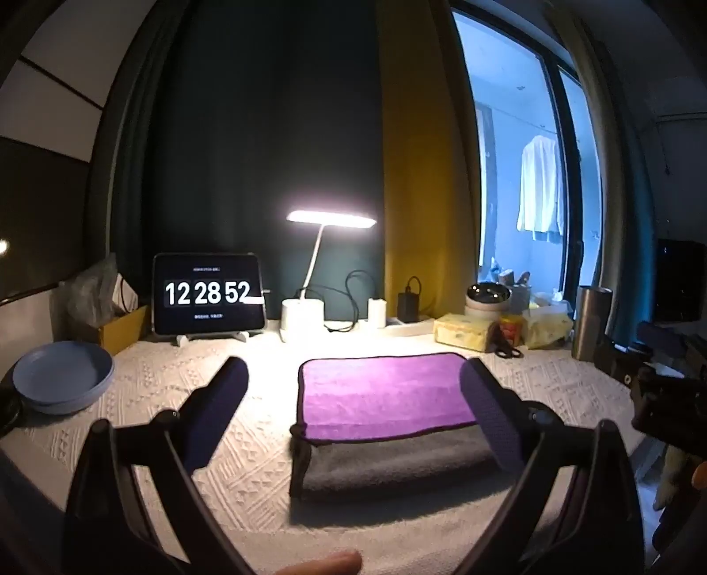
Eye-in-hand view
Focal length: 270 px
From the viewpoint of this photo, the surface at (x=270, y=450) is 9.1 inches away.
The distance from the camera to the surface at (x=195, y=329) exceeds that to the surface at (x=344, y=446) by 9.5 inches.
Depth-wise, the surface at (x=235, y=235) exceeds the surface at (x=270, y=436) by 12.9 inches.
The difference in camera distance, the surface at (x=295, y=159) minus the surface at (x=347, y=384), is 7.2 inches.
